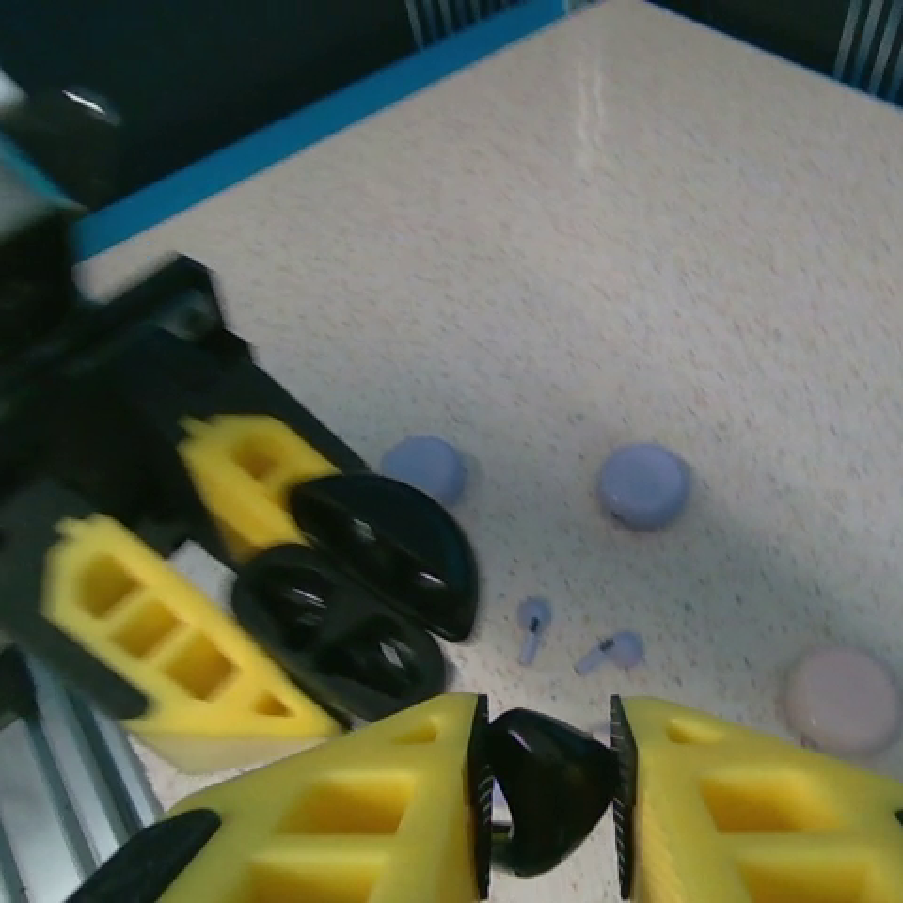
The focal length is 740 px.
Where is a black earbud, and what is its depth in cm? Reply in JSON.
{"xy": [554, 800], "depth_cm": 8.7}
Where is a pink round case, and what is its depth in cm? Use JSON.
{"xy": [841, 697], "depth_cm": 32.7}
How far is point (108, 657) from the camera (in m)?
0.13
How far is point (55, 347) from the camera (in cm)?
15.6
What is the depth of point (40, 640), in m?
0.13
